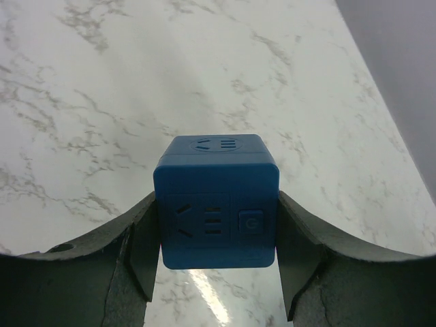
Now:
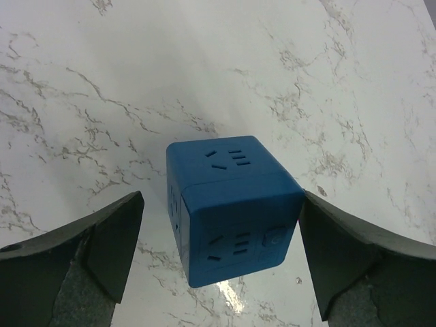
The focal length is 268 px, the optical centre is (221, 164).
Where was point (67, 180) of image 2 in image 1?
[70, 165]
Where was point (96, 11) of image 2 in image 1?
[96, 51]
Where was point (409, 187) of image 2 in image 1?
[341, 186]
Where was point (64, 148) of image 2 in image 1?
[69, 143]
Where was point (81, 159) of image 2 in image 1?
[80, 151]
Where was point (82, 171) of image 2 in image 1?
[80, 159]
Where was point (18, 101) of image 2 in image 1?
[40, 111]
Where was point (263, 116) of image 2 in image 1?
[217, 127]
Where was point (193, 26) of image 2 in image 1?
[165, 62]
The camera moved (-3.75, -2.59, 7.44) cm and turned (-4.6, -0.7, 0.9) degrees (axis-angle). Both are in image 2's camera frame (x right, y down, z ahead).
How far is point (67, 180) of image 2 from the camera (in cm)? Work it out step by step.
In image 1: (70, 165)
Lens distortion: small
Corrected for the turn = (70, 165) rotated by (4.6, 0.7, -0.9) degrees = (74, 146)
Parallax in y = 146 - 180 = -34 px
Pixels from centre = 146 - 164 = -18 px
Depth = (focal length × move down - pixels from centre × move ahead) / parallax = (268 × (-2.59) - (-18) × 7.44) / (-34) = (-694.12 - (-133.92)) / (-34) = -560.2 / (-34) = 16.5 cm
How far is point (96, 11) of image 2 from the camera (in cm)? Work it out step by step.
In image 1: (96, 51)
Lens distortion: small
Corrected for the turn = (96, 51) rotated by (4.6, 0.7, -0.9) degrees = (93, 28)
Parallax in y = 28 - 11 = 17 px
Pixels from centre = 28 - 164 = -136 px
Depth = (focal length × move down - pixels from centre × move ahead) / parallax = (268 × (-2.59) - (-136) × 7.44) / 17 = (-694.12 - (-1011.84)) / 17 = 317.72 / 17 = 18.7 cm
